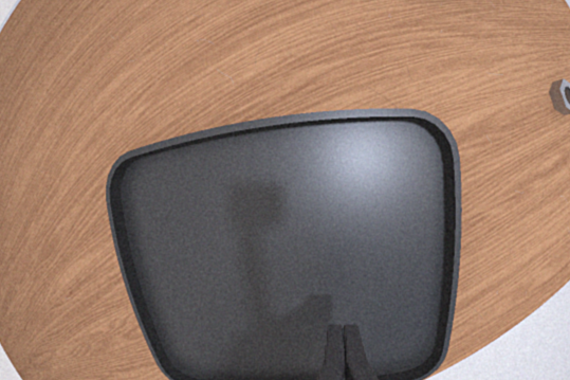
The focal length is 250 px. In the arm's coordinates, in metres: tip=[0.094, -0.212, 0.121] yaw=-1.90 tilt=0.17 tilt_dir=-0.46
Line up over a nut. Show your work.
Nut: at (559, 97)
Spot straight below the gripper: (335, 293)
Gap right in the image ≈ 0.221 m
Gap up in the image ≈ 0.182 m
Image right, in the arm's axes = (cos(yaw), sin(yaw)) = (cos(-1.90), sin(-1.90)) = (-0.323, -0.946)
Image up, in the arm's axes = (-sin(yaw), cos(yaw)) = (0.946, -0.323)
Move = gap right · image right + gap up · image up = 0.221 · (-0.323, -0.946) + 0.182 · (0.946, -0.323) = (0.101, -0.268) m
New position = tip + move = (0.094, -0.212) + (0.101, -0.268) = (0.195, -0.480) m
Length of the move = √(0.101² + (-0.268)²) = 0.286 m
Lined up to begin with (within 0.02 m)? 0.286 ≥ 0.02, so no
